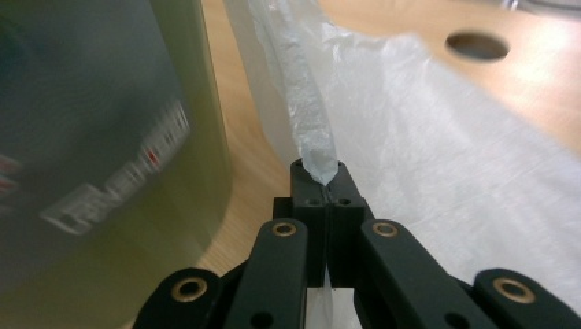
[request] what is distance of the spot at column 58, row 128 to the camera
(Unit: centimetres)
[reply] It's 7.0 centimeters away.
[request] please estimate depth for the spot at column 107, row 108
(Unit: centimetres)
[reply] Depth: 7.8 centimeters.
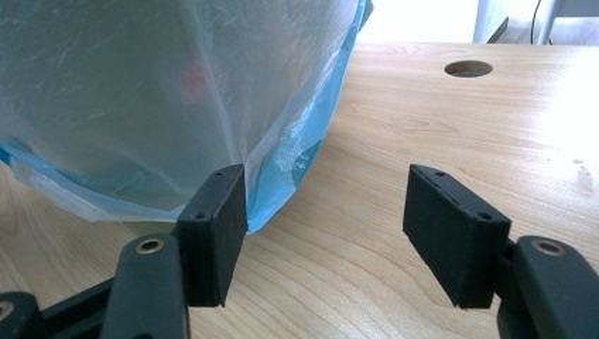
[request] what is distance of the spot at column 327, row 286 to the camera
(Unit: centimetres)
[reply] It's 17.5 centimeters away.
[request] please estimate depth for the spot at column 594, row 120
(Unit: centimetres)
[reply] Depth: 24.1 centimeters.
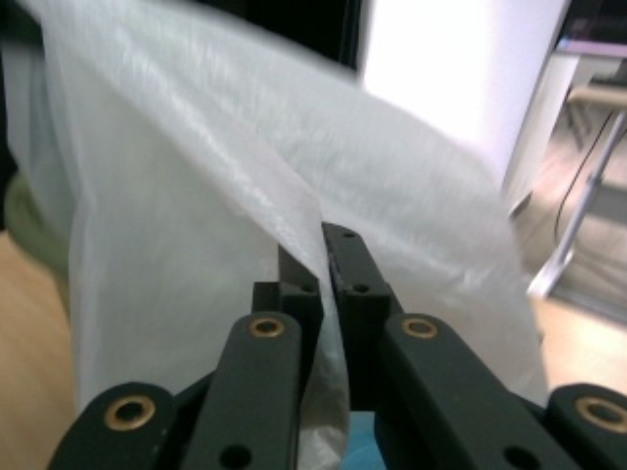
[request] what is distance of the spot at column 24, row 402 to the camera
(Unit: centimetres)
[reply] It's 31.1 centimeters away.
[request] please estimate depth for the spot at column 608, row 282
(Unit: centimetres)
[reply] Depth: 176.6 centimeters.
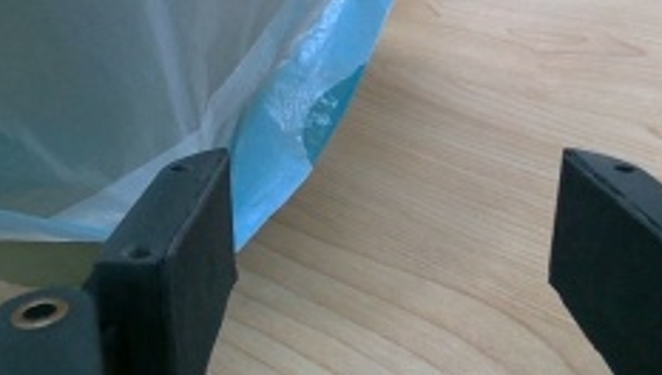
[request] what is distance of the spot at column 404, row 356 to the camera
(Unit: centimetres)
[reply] It's 17.4 centimeters away.
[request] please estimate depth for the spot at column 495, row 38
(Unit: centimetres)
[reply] Depth: 28.5 centimeters.
